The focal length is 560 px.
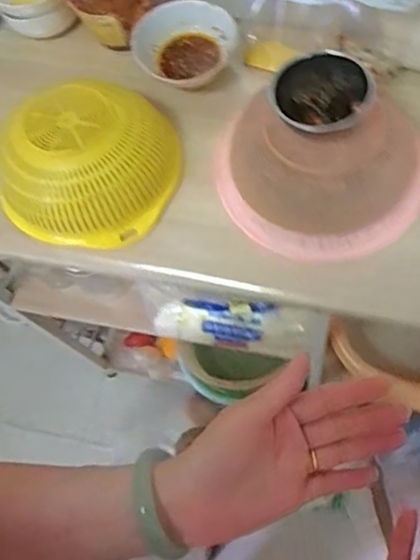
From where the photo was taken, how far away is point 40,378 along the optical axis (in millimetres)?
1568

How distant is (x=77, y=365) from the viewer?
5.130 ft

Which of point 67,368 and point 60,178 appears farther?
point 67,368

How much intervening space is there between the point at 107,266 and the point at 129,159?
12.5cm

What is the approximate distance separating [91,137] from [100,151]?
0.018 metres

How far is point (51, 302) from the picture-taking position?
0.950 m

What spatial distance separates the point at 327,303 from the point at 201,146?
255 mm

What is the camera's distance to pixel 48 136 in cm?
61.9

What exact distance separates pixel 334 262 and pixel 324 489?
0.261 m

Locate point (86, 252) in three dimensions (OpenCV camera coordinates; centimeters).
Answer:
(-13.4, -3.6, 66.2)

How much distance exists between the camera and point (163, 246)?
2.153ft

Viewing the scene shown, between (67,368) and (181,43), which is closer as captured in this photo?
(181,43)

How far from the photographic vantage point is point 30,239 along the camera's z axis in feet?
2.178

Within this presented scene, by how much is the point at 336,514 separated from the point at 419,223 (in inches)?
32.88

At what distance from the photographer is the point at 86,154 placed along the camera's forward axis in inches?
23.81

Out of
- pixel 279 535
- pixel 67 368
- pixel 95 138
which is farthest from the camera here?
pixel 67 368

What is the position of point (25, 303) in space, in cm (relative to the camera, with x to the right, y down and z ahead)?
(-28.3, 2.8, 95.5)

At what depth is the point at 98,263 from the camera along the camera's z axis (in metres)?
0.660

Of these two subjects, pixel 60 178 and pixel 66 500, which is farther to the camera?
pixel 60 178

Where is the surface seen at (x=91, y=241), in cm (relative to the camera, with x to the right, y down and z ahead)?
(-12.9, -4.8, 66.2)

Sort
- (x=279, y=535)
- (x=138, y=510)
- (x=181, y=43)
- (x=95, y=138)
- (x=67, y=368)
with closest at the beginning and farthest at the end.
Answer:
(x=138, y=510) < (x=95, y=138) < (x=181, y=43) < (x=279, y=535) < (x=67, y=368)

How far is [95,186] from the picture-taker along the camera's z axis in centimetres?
61.3

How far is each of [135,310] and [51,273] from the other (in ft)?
0.456
